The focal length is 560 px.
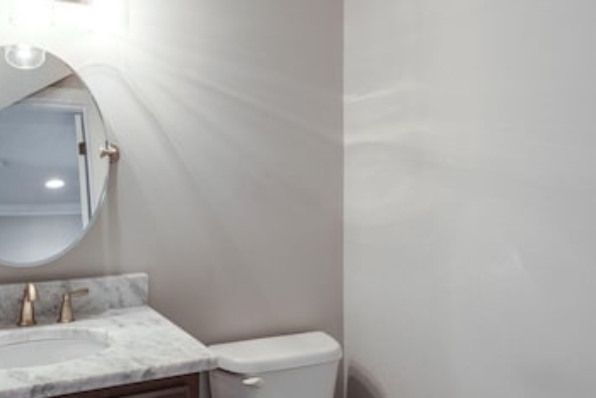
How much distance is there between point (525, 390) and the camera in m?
1.55

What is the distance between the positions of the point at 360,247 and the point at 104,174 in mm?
961

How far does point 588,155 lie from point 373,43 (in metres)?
0.88

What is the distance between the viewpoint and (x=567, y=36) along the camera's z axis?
4.65 ft

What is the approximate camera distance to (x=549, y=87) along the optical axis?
4.80ft

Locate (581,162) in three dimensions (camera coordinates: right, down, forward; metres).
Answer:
(0.65, -0.09, 1.40)

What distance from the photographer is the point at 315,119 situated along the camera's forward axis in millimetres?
2112

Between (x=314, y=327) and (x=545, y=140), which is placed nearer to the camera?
(x=545, y=140)

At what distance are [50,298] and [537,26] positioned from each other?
1512 millimetres

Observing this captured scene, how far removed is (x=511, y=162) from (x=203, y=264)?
992mm

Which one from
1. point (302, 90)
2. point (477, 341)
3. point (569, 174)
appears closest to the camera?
point (569, 174)

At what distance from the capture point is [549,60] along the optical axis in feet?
4.80

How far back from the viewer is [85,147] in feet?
5.43

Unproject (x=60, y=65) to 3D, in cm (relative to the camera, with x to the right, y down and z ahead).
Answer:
(-72, -40, 161)

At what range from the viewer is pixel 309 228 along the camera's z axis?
2.12 meters

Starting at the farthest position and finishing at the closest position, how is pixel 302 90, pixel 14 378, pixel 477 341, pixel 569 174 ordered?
1. pixel 302 90
2. pixel 477 341
3. pixel 569 174
4. pixel 14 378

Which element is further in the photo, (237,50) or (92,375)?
(237,50)

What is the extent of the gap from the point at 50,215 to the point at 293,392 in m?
0.93

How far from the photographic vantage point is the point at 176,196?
6.00 ft

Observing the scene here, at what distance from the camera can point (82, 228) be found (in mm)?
1651

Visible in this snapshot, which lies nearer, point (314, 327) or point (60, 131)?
point (60, 131)

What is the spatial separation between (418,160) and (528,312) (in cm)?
55

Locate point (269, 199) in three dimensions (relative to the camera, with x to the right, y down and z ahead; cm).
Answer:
(-11, 0, 202)
